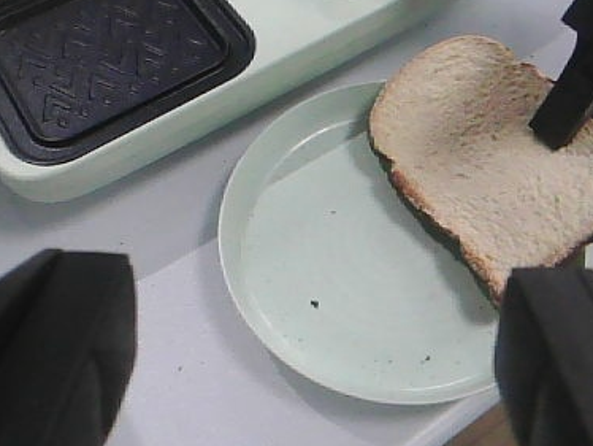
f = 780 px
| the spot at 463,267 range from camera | 397 millimeters |
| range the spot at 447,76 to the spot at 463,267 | 103 millimeters |
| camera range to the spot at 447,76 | 416 millimeters |
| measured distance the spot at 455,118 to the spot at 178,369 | 189 millimeters |
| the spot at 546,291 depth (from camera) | 104 millimeters |
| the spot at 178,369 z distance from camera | 387 millimeters |
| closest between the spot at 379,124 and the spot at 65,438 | The spot at 65,438 |
